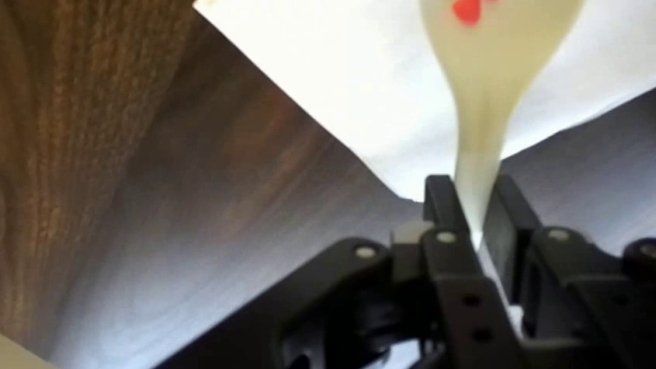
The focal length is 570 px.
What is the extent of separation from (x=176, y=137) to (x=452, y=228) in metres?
0.140

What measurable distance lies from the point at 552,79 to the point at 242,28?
112 millimetres

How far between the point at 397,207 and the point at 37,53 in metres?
0.155

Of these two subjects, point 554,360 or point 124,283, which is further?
point 124,283

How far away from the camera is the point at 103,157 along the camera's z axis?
0.245 m

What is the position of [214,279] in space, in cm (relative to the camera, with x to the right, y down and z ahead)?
(-5.8, 4.9, 30.4)

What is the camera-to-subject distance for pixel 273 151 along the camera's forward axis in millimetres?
237

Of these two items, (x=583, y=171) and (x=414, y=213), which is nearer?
(x=583, y=171)

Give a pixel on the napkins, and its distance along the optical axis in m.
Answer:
[329, 27], 0.193 m

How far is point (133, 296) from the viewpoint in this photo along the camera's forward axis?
319 mm

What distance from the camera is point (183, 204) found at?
0.863ft

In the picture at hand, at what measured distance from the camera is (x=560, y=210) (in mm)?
252

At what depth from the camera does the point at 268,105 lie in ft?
0.719

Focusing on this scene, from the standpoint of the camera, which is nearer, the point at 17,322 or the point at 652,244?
the point at 652,244

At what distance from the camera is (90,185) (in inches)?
10.14

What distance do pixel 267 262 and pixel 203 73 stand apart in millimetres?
114

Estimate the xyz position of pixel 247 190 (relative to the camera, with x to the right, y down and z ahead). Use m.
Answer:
(-0.035, 0.003, 0.254)

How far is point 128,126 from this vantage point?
0.232 m
